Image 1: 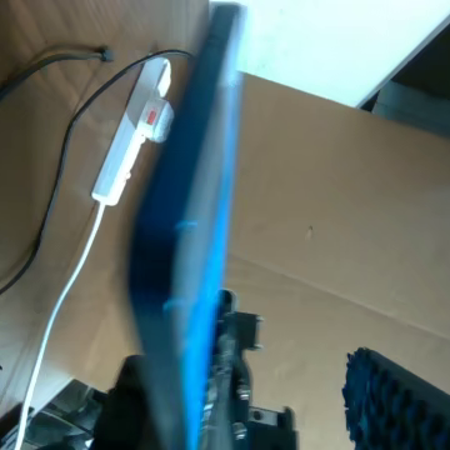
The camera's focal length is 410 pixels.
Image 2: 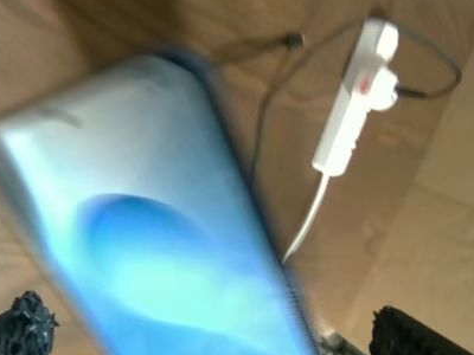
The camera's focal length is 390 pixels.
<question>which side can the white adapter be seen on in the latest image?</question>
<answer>right</answer>
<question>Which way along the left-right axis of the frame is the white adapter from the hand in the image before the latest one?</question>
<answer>left</answer>
